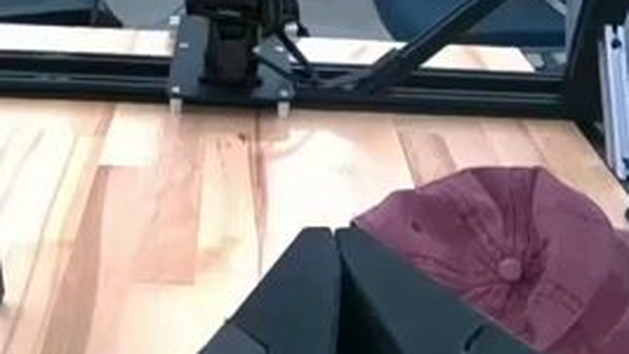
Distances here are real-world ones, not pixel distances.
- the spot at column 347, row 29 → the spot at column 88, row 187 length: 236 cm
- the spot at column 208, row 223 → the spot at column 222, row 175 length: 7 cm
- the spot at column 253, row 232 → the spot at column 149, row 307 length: 11 cm
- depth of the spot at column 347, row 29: 290 cm
